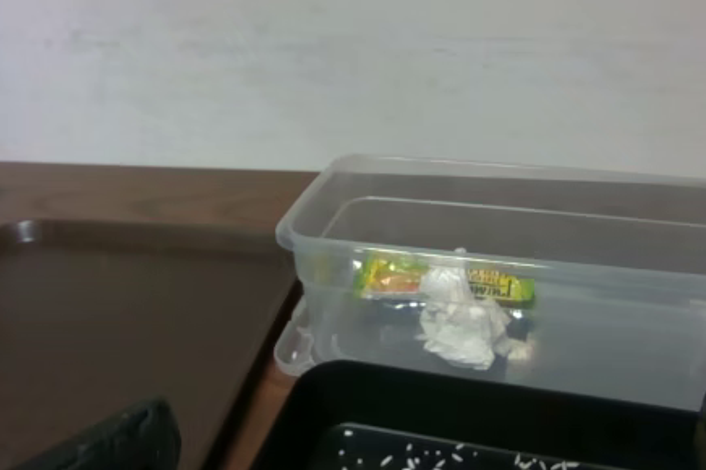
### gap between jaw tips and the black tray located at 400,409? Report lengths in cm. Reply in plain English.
I estimate 20.0 cm.

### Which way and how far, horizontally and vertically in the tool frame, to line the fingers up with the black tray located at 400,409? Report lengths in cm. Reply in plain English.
Move the gripper 1.5 cm left and 12.8 cm down.

